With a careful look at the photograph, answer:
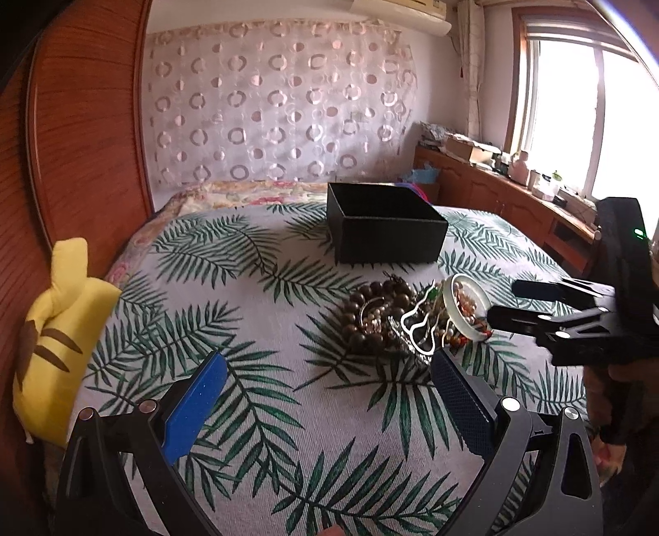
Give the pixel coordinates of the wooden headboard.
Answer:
(82, 123)

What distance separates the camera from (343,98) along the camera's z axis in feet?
5.552

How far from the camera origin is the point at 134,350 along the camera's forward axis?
167 mm

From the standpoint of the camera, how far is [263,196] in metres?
1.243

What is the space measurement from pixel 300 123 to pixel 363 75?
692mm

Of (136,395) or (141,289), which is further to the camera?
(141,289)

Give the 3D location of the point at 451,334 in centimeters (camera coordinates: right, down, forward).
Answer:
(10.7, 4.7, 20.1)

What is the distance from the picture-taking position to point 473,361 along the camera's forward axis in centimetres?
18.4

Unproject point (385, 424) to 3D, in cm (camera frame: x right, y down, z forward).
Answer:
(3.7, 9.4, 14.4)

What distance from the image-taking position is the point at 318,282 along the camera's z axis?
257 mm

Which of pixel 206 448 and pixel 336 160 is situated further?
pixel 336 160

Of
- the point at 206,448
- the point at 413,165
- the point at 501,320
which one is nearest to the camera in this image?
the point at 206,448

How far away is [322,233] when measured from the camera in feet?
1.120

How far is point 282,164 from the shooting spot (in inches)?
77.11

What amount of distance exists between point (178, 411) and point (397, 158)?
2.420 metres

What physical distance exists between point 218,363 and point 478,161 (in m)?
2.021

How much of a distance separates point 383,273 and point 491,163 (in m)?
1.879

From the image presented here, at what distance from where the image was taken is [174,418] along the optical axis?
0.061 m
